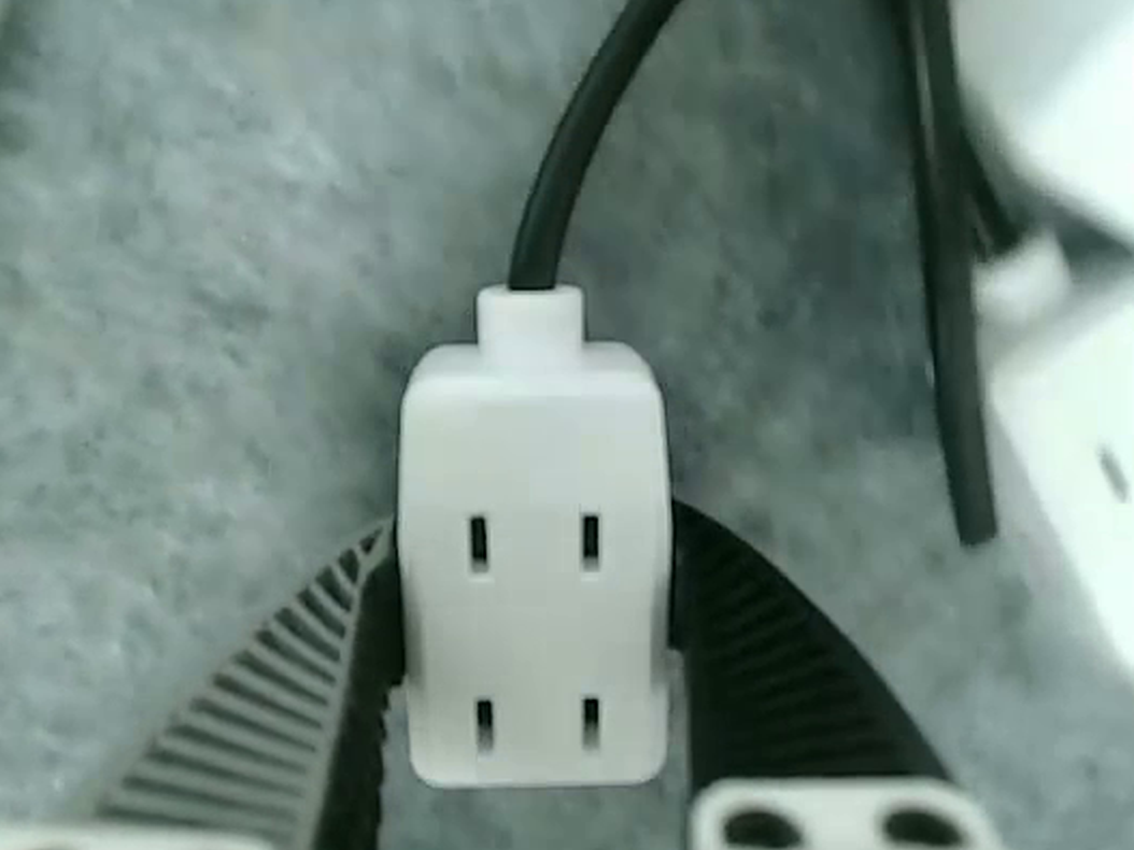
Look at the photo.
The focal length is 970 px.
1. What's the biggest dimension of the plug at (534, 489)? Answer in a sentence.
The true length of the plug at (534, 489), not its pixel size, is 5.6 cm.
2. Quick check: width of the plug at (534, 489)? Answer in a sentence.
For the plug at (534, 489), the width is 3.0 cm.
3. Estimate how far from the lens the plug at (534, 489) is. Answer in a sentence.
The distance between the lens and the plug at (534, 489) is 10.4 cm.
